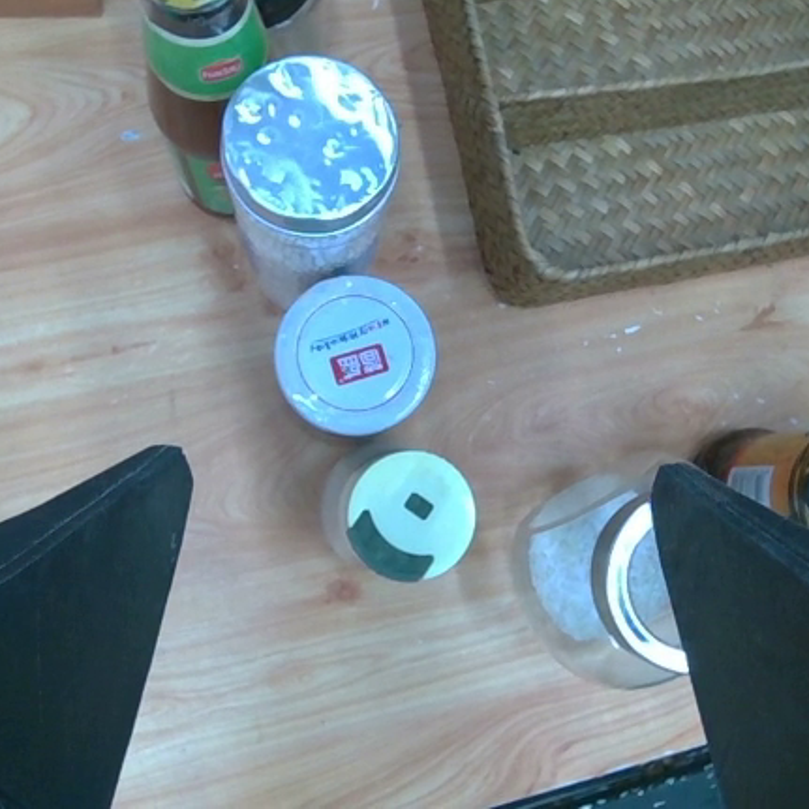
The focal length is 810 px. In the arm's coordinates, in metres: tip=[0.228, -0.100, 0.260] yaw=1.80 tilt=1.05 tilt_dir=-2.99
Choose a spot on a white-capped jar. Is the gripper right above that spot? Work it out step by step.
White-capped jar: pixel (408, 511)
Where the gripper would land: (367, 488)
Error right in the image ≈ 0.015 m
Error up in the image ≈ -0.008 m
Image right, in the arm's axes = (cos(yaw), sin(yaw)) = (cos(1.80), sin(1.80)) = (-0.227, 0.974)
Image up, in the arm's axes = (-sin(yaw), cos(yaw)) = (-0.974, -0.227)
Move = error right × image right + error up × image up = 0.015 × (-0.227, 0.974) + (-0.008) × (-0.974, -0.227) = (0.004, 0.016) m
Goal = tip + move = (0.228, -0.100) + (0.004, 0.016) = (0.232, -0.084) m
Distance to move = √(0.004² + 0.016²) = 0.016 m
Lined up (within 0.02 m)? 0.016 < 0.02, so yes
